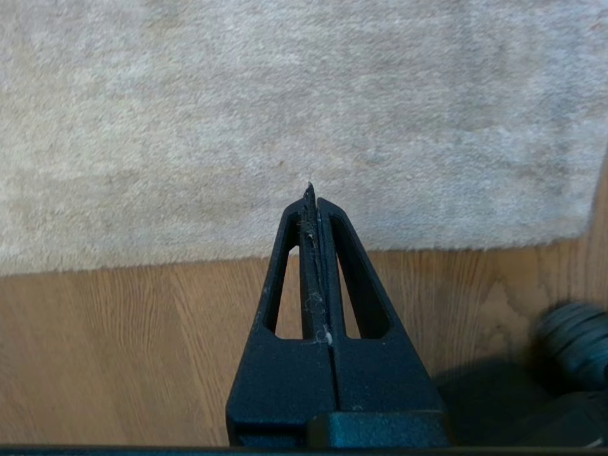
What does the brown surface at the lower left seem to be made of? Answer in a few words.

Wood, or a wood-look material

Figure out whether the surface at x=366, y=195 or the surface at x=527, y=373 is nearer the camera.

the surface at x=366, y=195

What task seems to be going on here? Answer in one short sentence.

No clear task is visible; the closed gripper is just pointing over the floor without holding any object.

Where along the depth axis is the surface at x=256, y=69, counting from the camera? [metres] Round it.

about 0.40 metres

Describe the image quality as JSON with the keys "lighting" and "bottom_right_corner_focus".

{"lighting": "soft and somewhat dim", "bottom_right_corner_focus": "blurry"}

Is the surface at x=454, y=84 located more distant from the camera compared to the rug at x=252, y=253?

no

